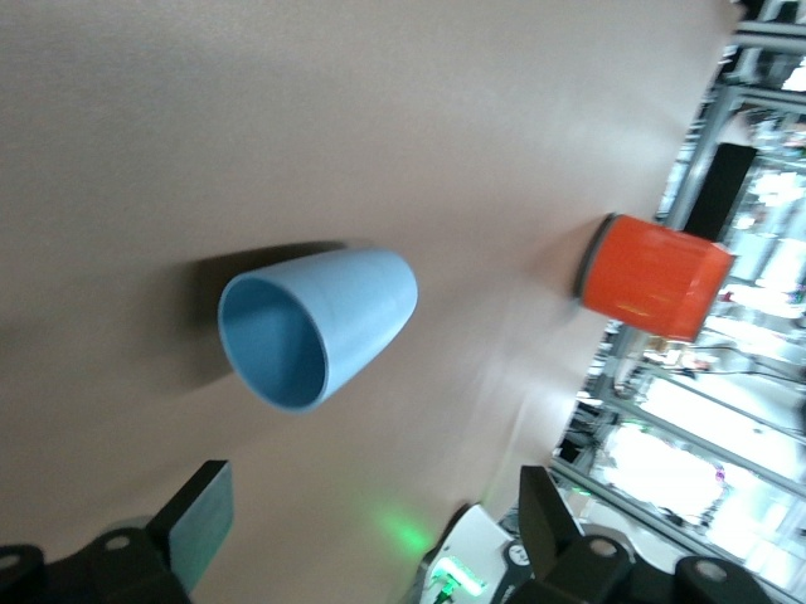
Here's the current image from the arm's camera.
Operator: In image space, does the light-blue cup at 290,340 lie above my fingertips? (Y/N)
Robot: Y
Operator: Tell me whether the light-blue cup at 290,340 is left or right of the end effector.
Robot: left
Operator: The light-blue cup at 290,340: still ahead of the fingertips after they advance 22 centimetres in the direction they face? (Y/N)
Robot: N
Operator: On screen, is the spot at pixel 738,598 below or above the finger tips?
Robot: below
